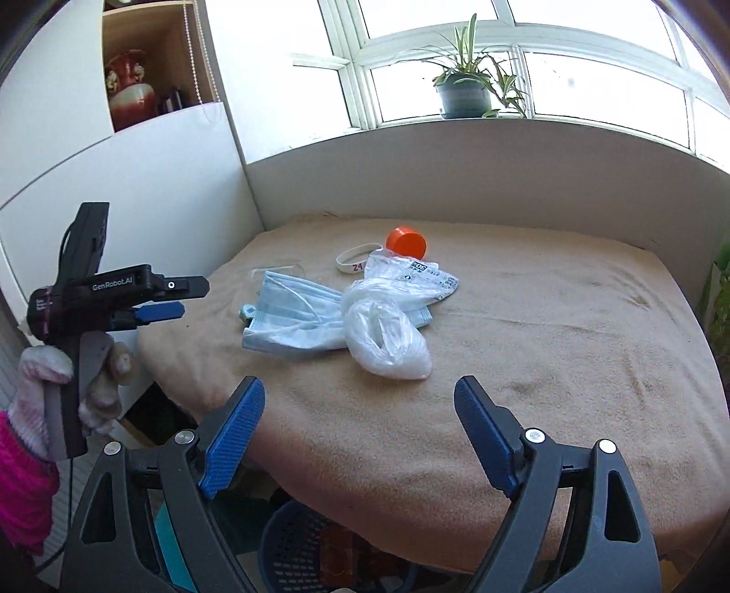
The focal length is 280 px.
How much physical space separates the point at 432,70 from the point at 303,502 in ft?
4.58

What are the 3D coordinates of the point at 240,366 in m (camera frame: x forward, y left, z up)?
(0.253, 0.116, -0.062)

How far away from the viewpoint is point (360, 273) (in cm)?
35.2

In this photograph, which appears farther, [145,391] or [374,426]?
[145,391]

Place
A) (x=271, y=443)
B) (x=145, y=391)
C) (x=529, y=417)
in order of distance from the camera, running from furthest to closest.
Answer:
(x=145, y=391) → (x=271, y=443) → (x=529, y=417)

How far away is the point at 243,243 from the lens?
0.68m

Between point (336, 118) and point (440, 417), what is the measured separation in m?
1.22

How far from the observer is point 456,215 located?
0.46 metres

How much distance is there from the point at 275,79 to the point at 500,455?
957mm

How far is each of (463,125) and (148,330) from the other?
0.65m

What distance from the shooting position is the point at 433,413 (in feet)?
0.57

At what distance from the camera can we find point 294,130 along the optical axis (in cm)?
74.6

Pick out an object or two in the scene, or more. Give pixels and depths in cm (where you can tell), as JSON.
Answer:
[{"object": "white wall panel", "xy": [456, 174], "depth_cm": 41.6}, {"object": "dark blue mesh basket", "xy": [292, 548]}, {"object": "bag", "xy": [388, 333], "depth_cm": 20.3}, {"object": "cap", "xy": [406, 242], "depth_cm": 32.7}, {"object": "potted plant", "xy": [463, 91], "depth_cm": 47.4}]

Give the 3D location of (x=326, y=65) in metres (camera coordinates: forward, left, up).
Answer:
(0.846, 0.134, 0.981)

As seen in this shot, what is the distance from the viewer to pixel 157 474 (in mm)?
51

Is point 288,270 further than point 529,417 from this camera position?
Yes

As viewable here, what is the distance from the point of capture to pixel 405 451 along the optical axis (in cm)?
15.7

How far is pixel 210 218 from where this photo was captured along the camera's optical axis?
1.917 ft
